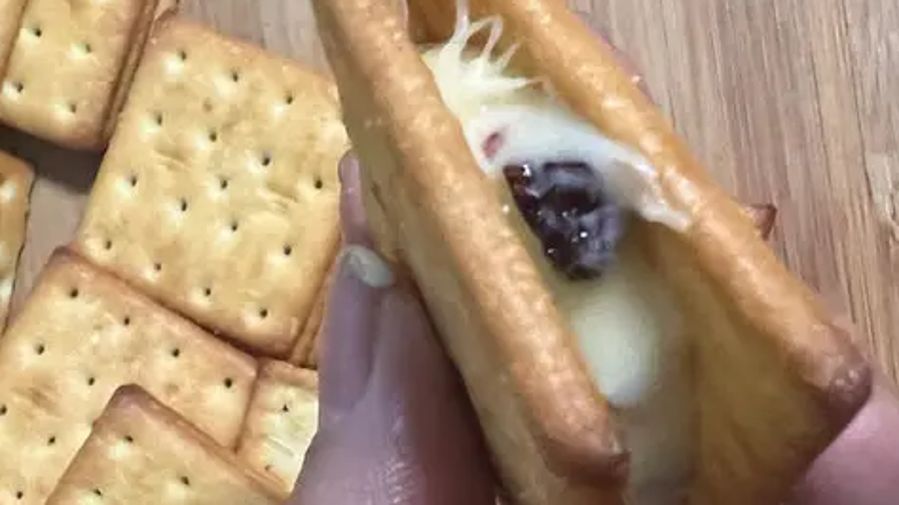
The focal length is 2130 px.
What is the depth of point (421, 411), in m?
0.193
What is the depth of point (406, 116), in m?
0.154
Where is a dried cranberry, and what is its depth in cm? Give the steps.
Position in the image: (569, 215)
Endpoints: (530, 166), (609, 268)
Apparent size = sqrt((609 - 530)^2 + (268 - 166)^2) = 129 px
True size ≈ 1.0 cm
Distance = focal length * true size / apparent size = 2130 * 1.0 / 129 = 16.5 cm
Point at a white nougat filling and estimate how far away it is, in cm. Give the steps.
Position in the image: (611, 299)
Endpoints: (463, 10), (683, 469)
Apparent size = sqrt((683 - 463)^2 + (469 - 10)^2) = 509 px
True size ≈ 4.1 cm
Distance = focal length * true size / apparent size = 2130 * 4.1 / 509 = 17.2 cm
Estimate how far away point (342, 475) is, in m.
0.200
